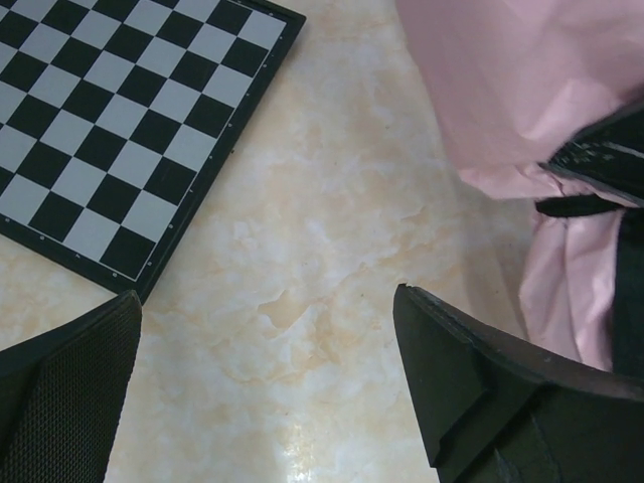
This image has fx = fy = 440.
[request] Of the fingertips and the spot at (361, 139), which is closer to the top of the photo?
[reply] the spot at (361, 139)
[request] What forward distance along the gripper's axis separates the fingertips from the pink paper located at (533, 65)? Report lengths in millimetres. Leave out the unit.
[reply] 119
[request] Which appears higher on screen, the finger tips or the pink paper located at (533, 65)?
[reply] the pink paper located at (533, 65)
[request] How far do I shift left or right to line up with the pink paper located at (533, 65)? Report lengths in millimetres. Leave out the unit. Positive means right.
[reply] 127
